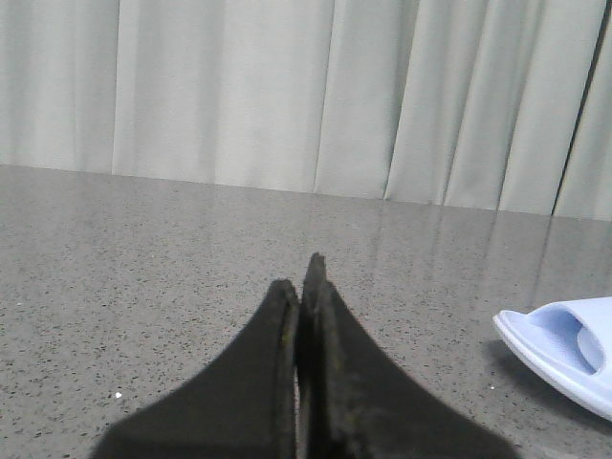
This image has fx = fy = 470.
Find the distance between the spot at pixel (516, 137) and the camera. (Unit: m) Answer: ~0.76 m.
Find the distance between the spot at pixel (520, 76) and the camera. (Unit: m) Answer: ~0.73 m.
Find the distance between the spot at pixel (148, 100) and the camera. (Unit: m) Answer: ~0.70 m.
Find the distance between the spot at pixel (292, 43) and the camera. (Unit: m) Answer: ~0.68 m.
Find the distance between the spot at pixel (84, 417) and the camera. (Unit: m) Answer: ~0.24 m.
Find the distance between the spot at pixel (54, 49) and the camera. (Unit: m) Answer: ~0.67 m.
